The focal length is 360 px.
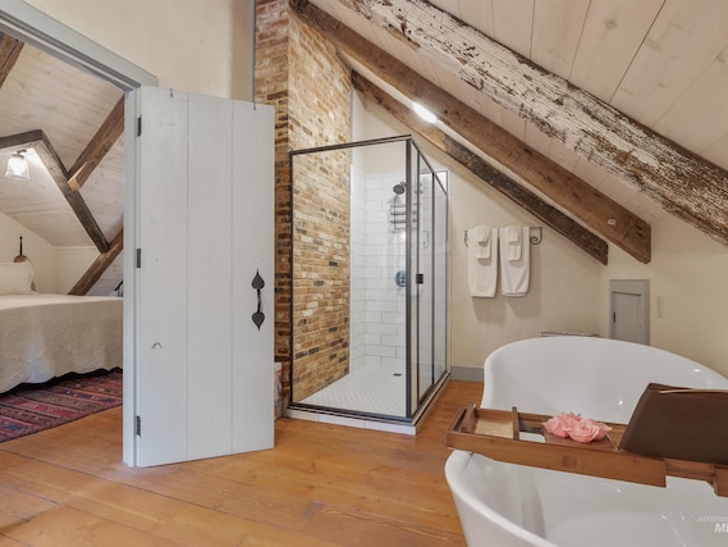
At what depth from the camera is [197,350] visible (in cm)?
193

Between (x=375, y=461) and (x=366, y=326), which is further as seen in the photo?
(x=366, y=326)

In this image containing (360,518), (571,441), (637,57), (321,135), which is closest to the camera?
(571,441)

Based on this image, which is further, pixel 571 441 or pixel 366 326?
pixel 366 326

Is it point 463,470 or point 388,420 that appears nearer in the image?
point 463,470

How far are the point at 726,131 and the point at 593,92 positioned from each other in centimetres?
41

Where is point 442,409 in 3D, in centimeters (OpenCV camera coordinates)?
(60, 105, 280)

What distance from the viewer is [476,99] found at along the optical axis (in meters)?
2.05

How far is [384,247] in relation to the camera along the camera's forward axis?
352 cm

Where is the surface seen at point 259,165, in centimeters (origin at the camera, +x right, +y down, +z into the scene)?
(-62, -63, 209)

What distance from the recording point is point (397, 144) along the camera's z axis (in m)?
2.72

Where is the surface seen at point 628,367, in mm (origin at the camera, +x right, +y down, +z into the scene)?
(1479, 524, 2075)

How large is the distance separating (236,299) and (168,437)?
807 mm

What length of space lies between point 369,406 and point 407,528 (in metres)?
1.19

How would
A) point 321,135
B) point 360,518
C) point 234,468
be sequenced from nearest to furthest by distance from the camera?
point 360,518 < point 234,468 < point 321,135

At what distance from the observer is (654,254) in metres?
2.23

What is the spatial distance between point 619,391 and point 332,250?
89.3 inches

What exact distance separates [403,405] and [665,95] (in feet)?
7.24

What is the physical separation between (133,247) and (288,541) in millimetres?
1547

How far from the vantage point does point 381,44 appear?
94.5 inches

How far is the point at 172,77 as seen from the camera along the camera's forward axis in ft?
7.08

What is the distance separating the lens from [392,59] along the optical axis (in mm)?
2512

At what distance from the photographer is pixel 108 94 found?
10.5ft
